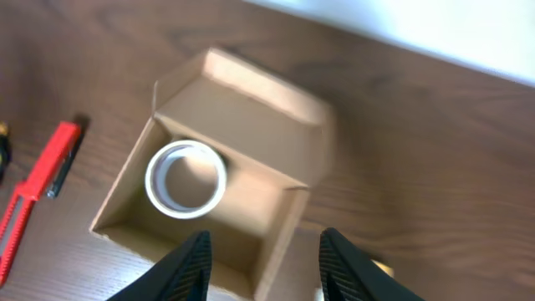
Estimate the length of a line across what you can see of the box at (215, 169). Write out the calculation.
Real size ≈ 19.7 cm
Edges: (141, 134), (302, 211)
Size in pixels = sqrt((302 - 141)^2 + (211 - 134)^2) = 178 px
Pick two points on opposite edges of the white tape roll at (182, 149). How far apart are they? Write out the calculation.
Real size ≈ 9.1 cm
Edges: (145, 179), (226, 179)
Size in pixels = 226 - 145 = 81 px
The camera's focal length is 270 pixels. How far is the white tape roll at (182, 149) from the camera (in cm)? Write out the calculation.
Distance = focal length * real size / size in pixels = 270 * 9.1 / 81 = 30.3 cm
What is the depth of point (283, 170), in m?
0.311
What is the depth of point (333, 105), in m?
0.440
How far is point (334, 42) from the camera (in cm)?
46.0
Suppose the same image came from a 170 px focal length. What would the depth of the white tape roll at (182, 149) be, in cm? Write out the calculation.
Distance = focal length * real size / size in pixels = 170 * 9.1 / 81 = 19.1 cm
